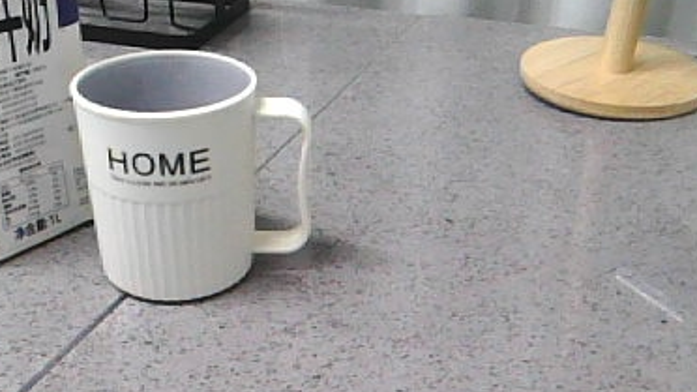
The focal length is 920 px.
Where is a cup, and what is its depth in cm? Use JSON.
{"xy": [165, 117], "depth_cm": 38.3}
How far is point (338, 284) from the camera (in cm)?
45.0
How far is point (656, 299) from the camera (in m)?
0.43
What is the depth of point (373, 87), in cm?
66.7
